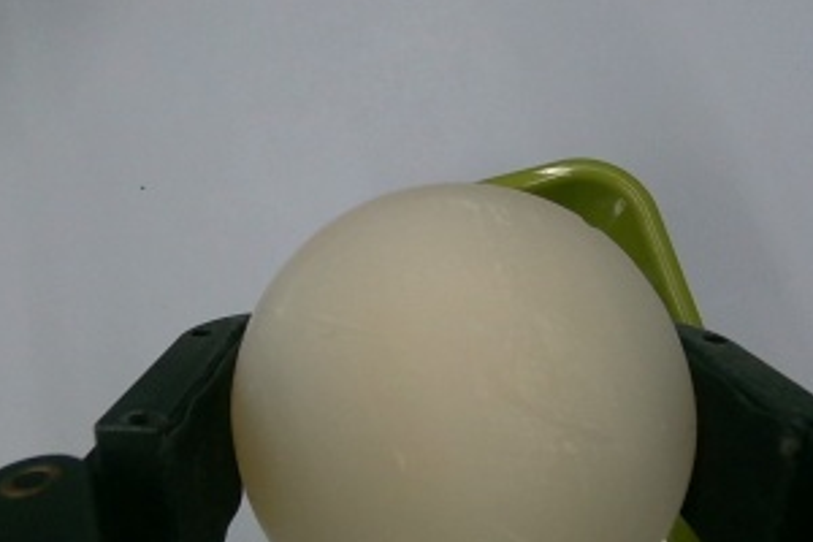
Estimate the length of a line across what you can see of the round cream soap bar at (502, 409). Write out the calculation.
Physical span ~ 6.2 cm
Edges: (234, 409), (692, 409)
Span in the image = 692 - 234 = 458 px
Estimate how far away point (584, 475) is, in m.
0.073
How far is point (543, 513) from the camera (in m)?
0.072
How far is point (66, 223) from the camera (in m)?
0.212
